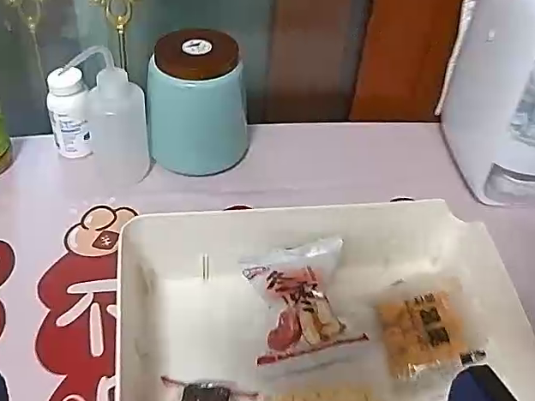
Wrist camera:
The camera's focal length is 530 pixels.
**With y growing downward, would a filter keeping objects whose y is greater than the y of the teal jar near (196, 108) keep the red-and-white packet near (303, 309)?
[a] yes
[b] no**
a

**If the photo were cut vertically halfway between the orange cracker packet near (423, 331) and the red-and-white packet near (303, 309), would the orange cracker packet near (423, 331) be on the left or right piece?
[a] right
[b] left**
a

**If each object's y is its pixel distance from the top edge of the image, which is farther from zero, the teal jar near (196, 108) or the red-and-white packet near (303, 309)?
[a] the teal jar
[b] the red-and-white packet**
b

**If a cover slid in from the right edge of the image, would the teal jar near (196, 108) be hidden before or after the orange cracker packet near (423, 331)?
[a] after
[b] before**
a

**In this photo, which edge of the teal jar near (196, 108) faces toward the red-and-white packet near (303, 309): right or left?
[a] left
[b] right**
b

